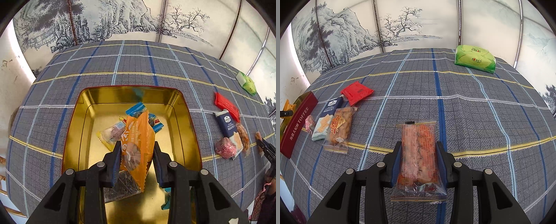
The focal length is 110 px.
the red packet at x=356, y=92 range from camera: 0.21 meters
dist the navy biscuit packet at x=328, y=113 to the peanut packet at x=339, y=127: 0.08 meters
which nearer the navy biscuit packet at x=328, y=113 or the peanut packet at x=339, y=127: the peanut packet
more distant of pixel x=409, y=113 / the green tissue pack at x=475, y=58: the green tissue pack at x=475, y=58
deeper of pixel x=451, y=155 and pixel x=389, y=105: pixel x=389, y=105
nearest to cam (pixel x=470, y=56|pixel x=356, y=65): pixel x=470, y=56
